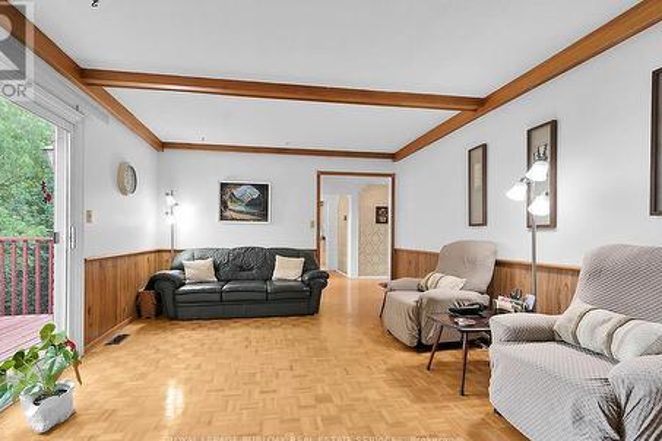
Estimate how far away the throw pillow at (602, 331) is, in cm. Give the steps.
Opposite edges: (579, 345), (629, 318)
True span ~ 31.0 cm
Apparent span = sqrt((629 - 579)**2 + (345 - 318)**2) = 57 px
Focal length ~ 370 px
Distance = focal length * true span / apparent span = 370 * 31.0 / 57 = 201.2 cm
